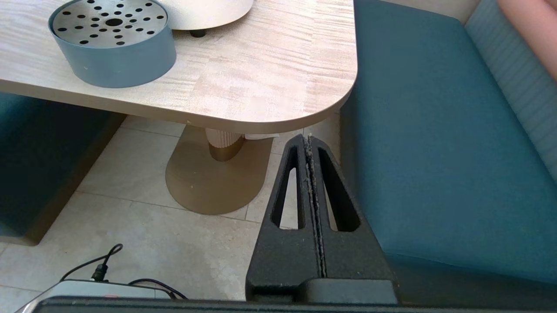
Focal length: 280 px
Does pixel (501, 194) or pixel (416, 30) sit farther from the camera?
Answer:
pixel (416, 30)
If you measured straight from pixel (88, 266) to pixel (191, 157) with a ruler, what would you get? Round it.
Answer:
49 cm
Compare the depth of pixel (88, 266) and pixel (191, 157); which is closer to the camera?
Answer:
pixel (88, 266)
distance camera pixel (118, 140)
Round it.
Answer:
116 cm
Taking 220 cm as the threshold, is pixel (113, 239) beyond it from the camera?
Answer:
no
